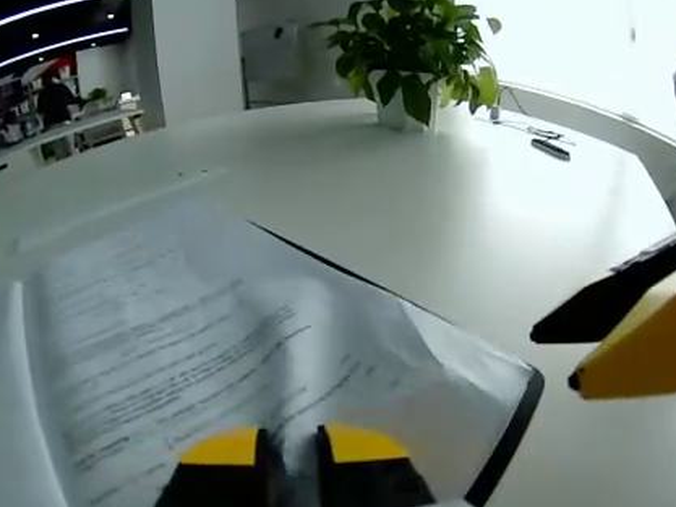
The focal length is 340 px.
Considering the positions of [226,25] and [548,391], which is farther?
[226,25]

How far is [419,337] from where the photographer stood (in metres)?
0.157

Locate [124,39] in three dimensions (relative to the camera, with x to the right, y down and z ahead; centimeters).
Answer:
(-378.0, -414.0, 452.2)

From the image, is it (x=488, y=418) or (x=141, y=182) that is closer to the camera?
(x=488, y=418)

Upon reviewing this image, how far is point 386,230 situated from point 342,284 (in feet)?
0.318

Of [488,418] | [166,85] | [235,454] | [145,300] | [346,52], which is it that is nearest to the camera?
[235,454]

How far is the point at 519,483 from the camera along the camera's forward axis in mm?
101

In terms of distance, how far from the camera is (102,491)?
79mm

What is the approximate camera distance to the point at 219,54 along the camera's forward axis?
7.876 feet

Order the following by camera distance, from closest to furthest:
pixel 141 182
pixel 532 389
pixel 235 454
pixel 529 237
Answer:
pixel 235 454
pixel 532 389
pixel 529 237
pixel 141 182

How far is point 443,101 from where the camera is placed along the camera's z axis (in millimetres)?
733

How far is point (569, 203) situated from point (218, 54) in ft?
9.436

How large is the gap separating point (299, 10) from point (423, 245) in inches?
126.15

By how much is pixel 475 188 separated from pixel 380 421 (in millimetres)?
333

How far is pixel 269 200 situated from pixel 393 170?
0.174 m

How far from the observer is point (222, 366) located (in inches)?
5.55

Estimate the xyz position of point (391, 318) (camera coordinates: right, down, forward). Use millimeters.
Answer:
(27, 32, 169)

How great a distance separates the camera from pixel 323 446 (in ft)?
0.320

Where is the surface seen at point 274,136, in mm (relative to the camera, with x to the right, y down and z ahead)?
(-115, -223, 614)

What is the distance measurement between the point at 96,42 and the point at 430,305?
275.37 inches

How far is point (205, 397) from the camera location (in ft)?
0.412

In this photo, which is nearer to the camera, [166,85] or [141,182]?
[141,182]

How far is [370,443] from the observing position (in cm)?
9.5
